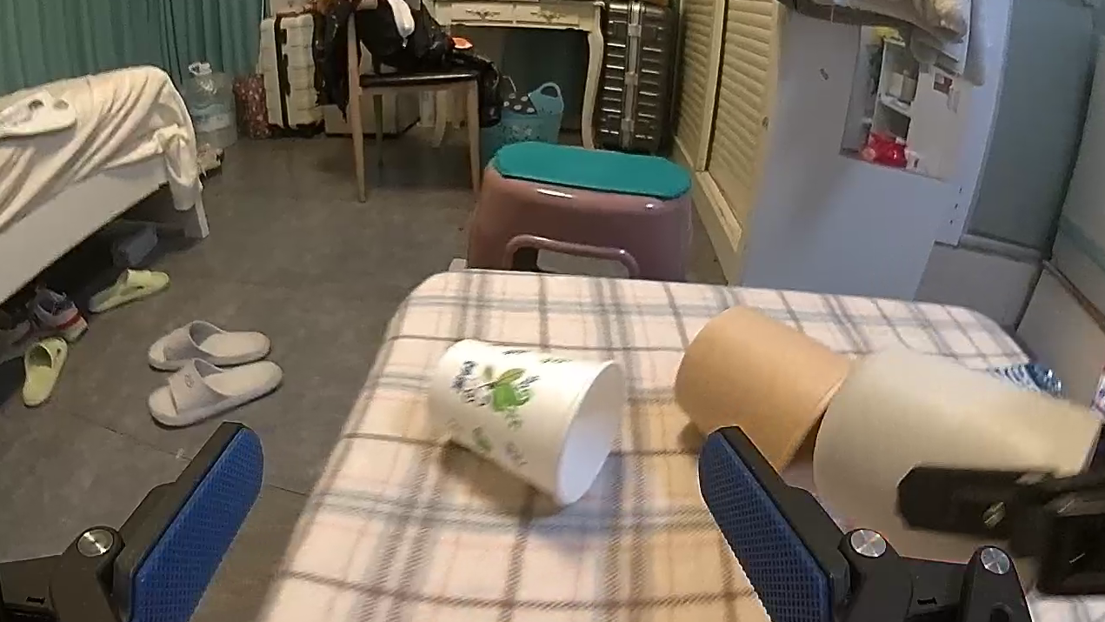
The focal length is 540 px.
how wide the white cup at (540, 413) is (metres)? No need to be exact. I'd say 0.06m.
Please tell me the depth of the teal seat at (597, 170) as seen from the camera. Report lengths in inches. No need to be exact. Roughly 31in.
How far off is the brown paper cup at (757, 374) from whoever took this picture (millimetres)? I'd estimate 226mm.
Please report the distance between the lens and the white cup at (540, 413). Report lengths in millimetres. Estimated at 223mm.
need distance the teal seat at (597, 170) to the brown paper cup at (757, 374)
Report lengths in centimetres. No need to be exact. Roughly 61cm.
